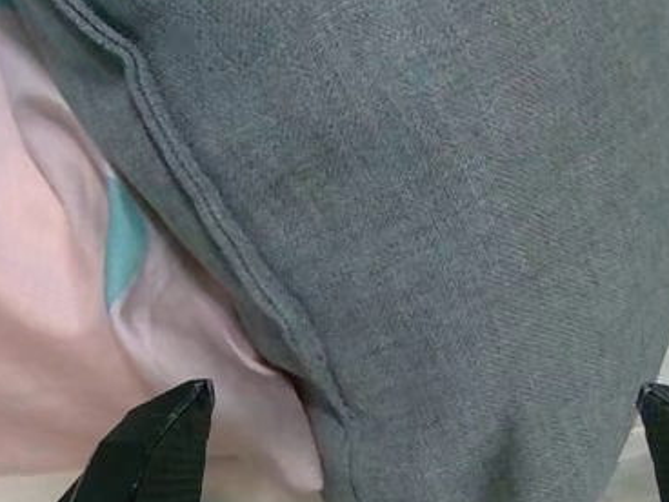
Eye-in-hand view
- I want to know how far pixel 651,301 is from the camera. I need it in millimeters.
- Pixel 651,301 sits about 196 millimeters away.
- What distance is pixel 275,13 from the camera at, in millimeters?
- Estimated at 143 millimeters.
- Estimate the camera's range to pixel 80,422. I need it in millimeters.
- Roughly 245 millimeters.
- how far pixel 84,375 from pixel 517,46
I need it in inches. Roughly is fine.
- Around 6 inches, point to point.
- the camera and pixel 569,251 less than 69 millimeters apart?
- No.
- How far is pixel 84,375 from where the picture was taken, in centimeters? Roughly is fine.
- 22 centimeters, roughly.
